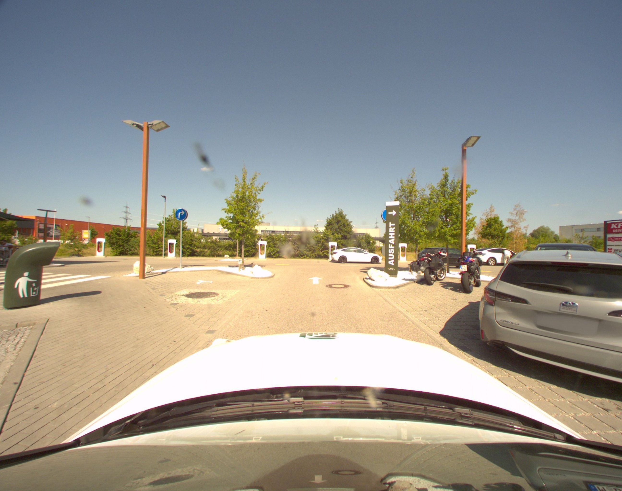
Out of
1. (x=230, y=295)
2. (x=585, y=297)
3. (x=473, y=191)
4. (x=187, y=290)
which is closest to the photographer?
(x=585, y=297)

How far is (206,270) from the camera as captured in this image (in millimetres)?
11846

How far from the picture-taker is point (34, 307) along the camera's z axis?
4.83 metres

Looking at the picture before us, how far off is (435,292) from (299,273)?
19.6 feet

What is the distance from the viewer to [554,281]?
8.52 ft

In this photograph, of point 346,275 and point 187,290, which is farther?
point 346,275

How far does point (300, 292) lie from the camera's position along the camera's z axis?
7.03 metres

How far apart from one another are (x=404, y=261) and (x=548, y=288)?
2132 centimetres

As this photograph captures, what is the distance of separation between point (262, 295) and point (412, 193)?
853 cm

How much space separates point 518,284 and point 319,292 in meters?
4.91

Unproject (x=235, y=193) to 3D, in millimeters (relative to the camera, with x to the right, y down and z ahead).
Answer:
(-3869, -2401, 11198)

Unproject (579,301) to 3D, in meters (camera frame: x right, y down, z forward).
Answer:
(2.69, 0.57, 2.36)

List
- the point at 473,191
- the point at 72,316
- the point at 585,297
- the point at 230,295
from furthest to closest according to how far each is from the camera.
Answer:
the point at 473,191, the point at 230,295, the point at 72,316, the point at 585,297

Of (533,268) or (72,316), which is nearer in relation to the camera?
(533,268)

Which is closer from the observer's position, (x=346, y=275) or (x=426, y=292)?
(x=426, y=292)

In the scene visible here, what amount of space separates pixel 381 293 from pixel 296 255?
21085 millimetres

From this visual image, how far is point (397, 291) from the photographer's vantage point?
22.9 feet

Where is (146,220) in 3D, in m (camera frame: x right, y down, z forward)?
(-6.44, -0.89, 8.86)

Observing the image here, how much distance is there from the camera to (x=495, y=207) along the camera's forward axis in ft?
140

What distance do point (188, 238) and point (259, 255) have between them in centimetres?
878

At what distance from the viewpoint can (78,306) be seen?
501 cm

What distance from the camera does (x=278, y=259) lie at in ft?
75.1

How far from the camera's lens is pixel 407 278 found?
9.25 metres
